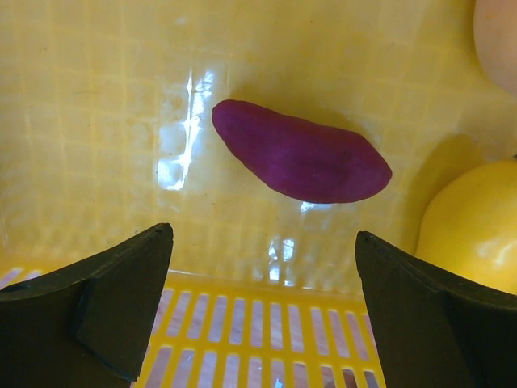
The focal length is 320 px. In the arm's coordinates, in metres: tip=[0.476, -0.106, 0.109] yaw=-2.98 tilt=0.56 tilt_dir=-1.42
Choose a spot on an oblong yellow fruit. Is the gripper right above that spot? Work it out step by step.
Oblong yellow fruit: pixel (467, 238)
Where the gripper would land: (262, 186)
Offset right in the image ≈ 0.122 m
Offset up in the image ≈ -0.015 m
Image right, in the arm's axes = (cos(yaw), sin(yaw)) = (cos(-2.98), sin(-2.98)) = (-0.987, -0.161)
Image up, in the arm's axes = (-sin(yaw), cos(yaw)) = (0.161, -0.987)
Move = offset right * image right + offset up * image up = 0.122 * (-0.987, -0.161) + (-0.015) * (0.161, -0.987) = (-0.123, -0.005) m
New position = tip + move = (0.476, -0.106) + (-0.123, -0.005) = (0.353, -0.111) m
Distance to move = sqrt((-0.123)^2 + (-0.005)^2) = 0.123 m
Lined up (within 0.02 m)? 0.123 >= 0.02, so no
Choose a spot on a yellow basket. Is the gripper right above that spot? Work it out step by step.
Yellow basket: pixel (111, 149)
Where the gripper would land: (262, 186)
Offset right in the image ≈ -0.107 m
Offset up in the image ≈ 0.025 m
Image right, in the arm's axes = (cos(yaw), sin(yaw)) = (cos(-2.98), sin(-2.98)) = (-0.987, -0.161)
Image up, in the arm's axes = (-sin(yaw), cos(yaw)) = (0.161, -0.987)
Move = offset right * image right + offset up * image up = -0.107 * (-0.987, -0.161) + 0.025 * (0.161, -0.987) = (0.110, -0.007) m
New position = tip + move = (0.476, -0.106) + (0.110, -0.007) = (0.586, -0.113) m
Distance to move = sqrt(0.110^2 + (-0.007)^2) = 0.110 m
Lined up (within 0.02 m)? 0.110 >= 0.02, so no
